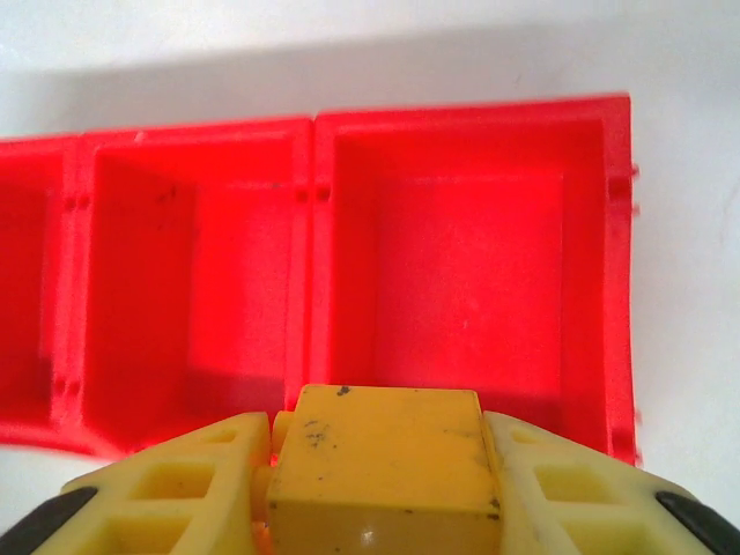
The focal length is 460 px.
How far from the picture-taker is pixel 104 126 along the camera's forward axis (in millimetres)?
313

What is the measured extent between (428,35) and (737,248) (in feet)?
0.65

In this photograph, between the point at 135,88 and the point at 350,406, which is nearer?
the point at 350,406

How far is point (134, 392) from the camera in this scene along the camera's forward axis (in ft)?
0.80

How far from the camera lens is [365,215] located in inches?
9.15

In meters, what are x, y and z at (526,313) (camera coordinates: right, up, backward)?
(0.084, -0.019, -0.239)

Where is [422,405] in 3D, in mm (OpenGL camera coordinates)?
(10, -24, -86)

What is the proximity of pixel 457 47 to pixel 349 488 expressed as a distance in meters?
0.25

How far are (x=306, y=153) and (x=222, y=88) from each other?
0.460 feet

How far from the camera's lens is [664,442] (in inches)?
8.84

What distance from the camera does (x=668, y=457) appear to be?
0.22 meters

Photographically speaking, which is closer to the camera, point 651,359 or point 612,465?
point 612,465

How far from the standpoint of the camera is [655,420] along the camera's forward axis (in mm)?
226

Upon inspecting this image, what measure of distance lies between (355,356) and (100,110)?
0.843ft

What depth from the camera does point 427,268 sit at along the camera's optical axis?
252mm

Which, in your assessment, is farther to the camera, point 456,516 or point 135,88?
point 135,88

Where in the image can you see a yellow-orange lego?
(379, 468)

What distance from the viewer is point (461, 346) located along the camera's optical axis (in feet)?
0.81
